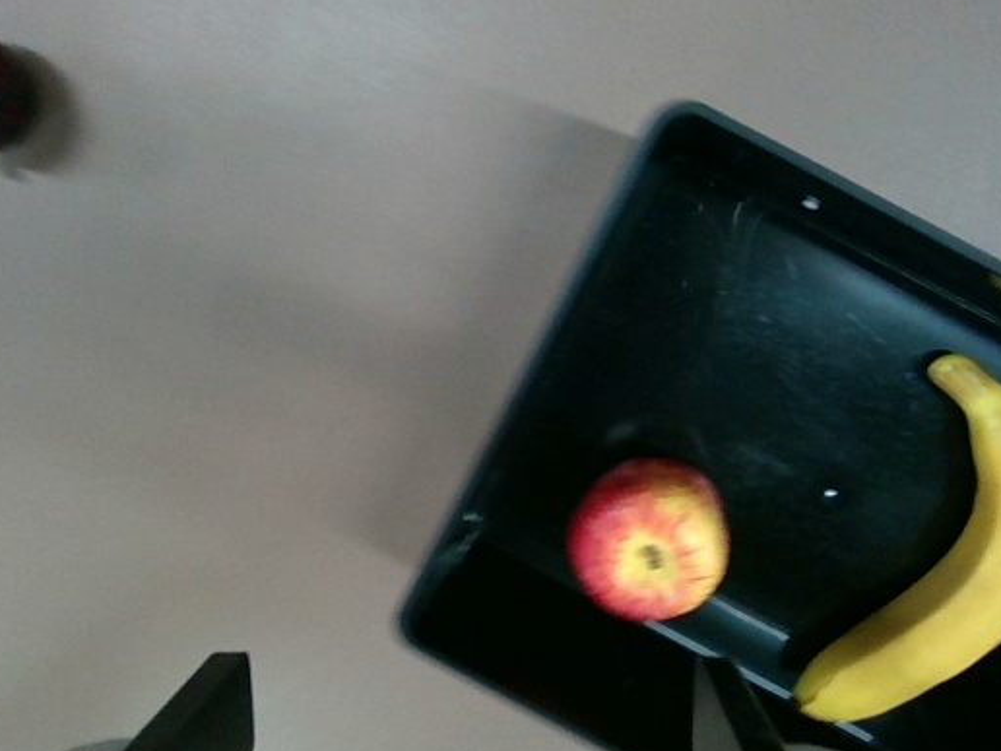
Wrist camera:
gripper opening for the apple at (650,530) - 7.1 centimetres.
